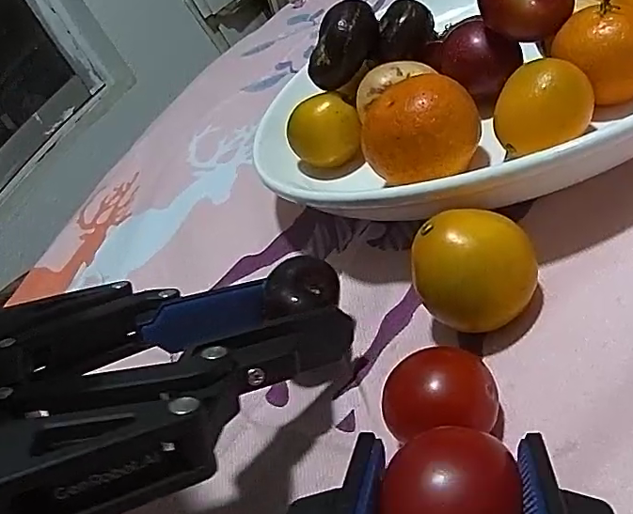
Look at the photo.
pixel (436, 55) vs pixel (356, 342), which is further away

Pixel (436, 55).

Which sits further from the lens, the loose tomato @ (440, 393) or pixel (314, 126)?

Pixel (314, 126).

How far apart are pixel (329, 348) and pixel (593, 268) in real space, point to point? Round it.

9 centimeters.

